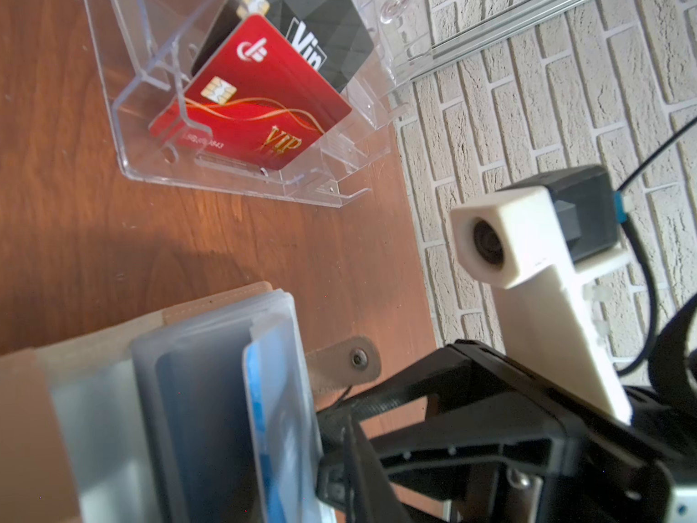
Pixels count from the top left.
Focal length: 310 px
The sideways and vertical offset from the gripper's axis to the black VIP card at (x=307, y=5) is 0.002 m to the left and 0.113 m up.
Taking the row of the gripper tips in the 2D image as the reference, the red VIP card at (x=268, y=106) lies above it.
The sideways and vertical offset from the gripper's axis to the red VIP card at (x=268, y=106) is 0.018 m to the left and 0.083 m up.
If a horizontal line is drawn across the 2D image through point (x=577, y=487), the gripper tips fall above it.
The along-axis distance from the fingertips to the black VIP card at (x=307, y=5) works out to 0.069 m.
